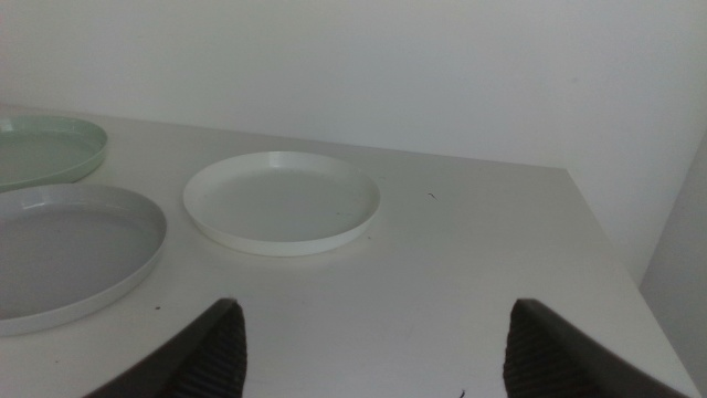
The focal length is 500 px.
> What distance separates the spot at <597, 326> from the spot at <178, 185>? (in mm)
407 mm
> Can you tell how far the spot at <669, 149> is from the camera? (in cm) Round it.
62 cm
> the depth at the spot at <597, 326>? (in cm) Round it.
38 cm
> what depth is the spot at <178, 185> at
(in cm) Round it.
52 cm
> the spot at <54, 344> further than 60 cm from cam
no
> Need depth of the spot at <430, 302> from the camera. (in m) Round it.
0.39 m
